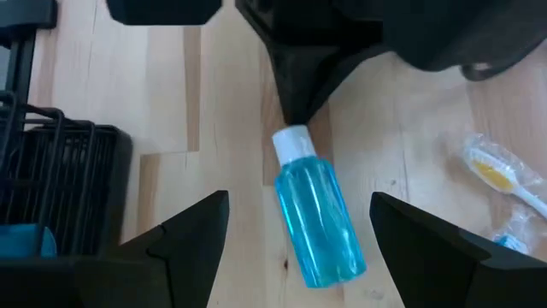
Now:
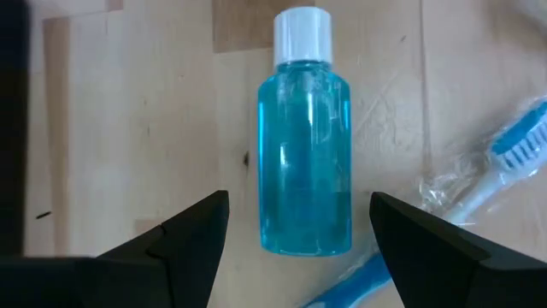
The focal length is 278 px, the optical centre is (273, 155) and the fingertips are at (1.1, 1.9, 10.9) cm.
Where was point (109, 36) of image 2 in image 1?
[188, 169]
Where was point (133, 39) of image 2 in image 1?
[206, 173]
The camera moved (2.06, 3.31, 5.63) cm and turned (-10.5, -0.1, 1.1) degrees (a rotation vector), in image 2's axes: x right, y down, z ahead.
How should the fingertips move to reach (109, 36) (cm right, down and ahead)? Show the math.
Same point in image 1: (188, 169)
Lens distortion: small
Without the rotation = (188, 169) rotated by (10.5, 0.1, -1.1) degrees = (188, 119)
Disparity in y = 119 - 36 = 83 px
Pixels from centre = 119 - 155 = -36 px
Depth = (focal length × move down - pixels from centre × move ahead) / disparity = (278 × 3.31 - (-36) × 5.63) / 83 = (920.18 - (-202.68)) / 83 = 1122.86 / 83 = 13.5 cm
Right of the camera = (x - centre x) × depth / focal length = (109 - 273) × 13.5 / 278 = -8.0 cm
Down from the camera = (y - centre y) × depth / focal length = (36 - 155) × 13.5 / 278 = -5.8 cm
From the fingertips = (right, down, depth) - fingertips = (-8.0, -5.8, 13.5) - (1.1, 1.9, 10.9) = (-9.1, -7.7, 2.6) cm
Between the fingers? no
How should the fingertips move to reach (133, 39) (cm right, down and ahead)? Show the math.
Same point in image 1: (206, 173)
Lens distortion: small
Without the rotation = (206, 173) rotated by (10.5, 0.1, -1.1) degrees = (206, 123)
Disparity in y = 123 - 39 = 84 px
Pixels from centre = 123 - 155 = -32 px
Depth = (focal length × move down - pixels from centre × move ahead) / disparity = (278 × 3.31 - (-32) × 5.63) / 84 = (920.18 - (-180.16)) / 84 = 1100.34 / 84 = 13.1 cm
Right of the camera = (x - centre x) × depth / focal length = (133 - 273) × 13.1 / 278 = -6.6 cm
Down from the camera = (y - centre y) × depth / focal length = (39 - 155) × 13.1 / 278 = -5.5 cm
From the fingertips = (right, down, depth) - fingertips = (-6.6, -5.5, 13.1) - (1.1, 1.9, 10.9) = (-7.7, -7.4, 2.2) cm
Between the fingers? no
